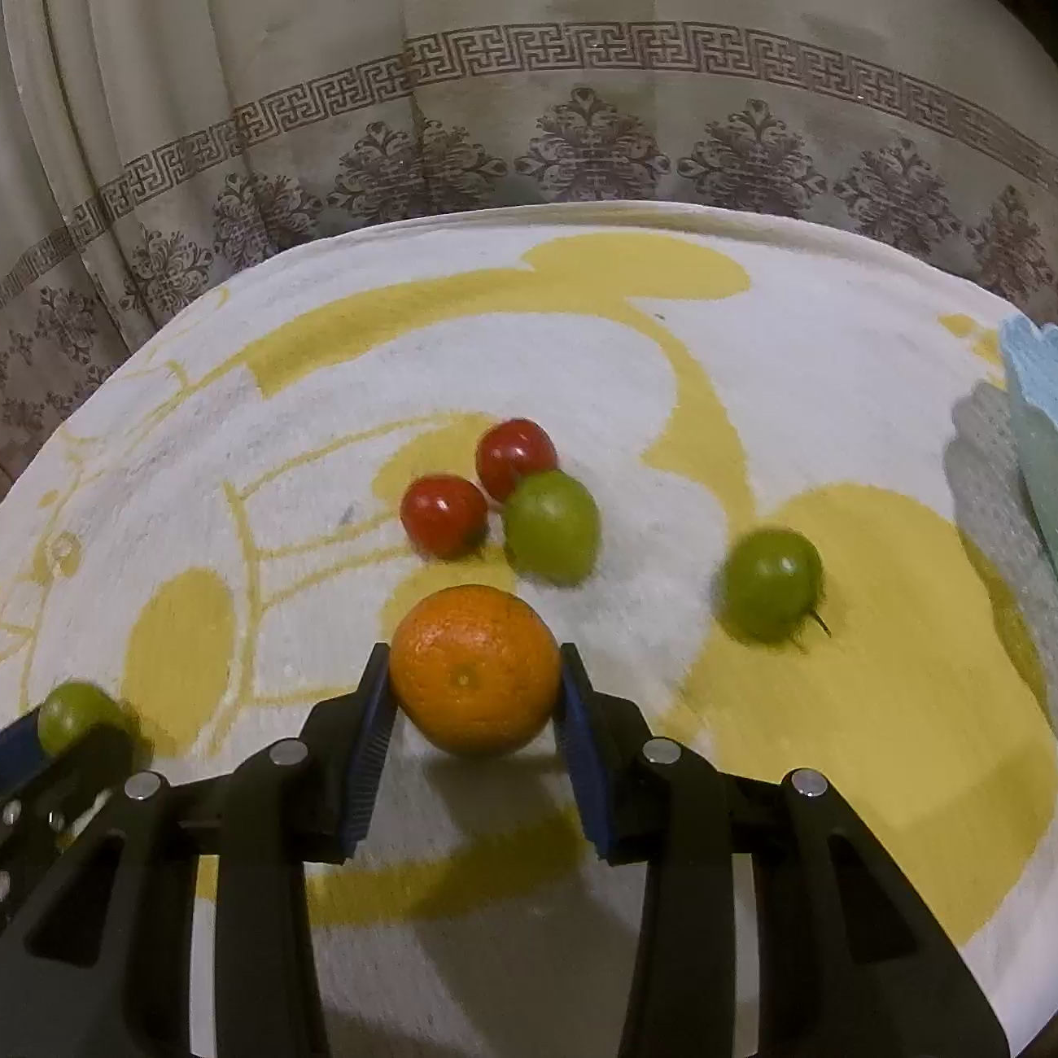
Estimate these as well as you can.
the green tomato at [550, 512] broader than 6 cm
no

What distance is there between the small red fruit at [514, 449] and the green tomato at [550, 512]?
Close to 2.9 cm.

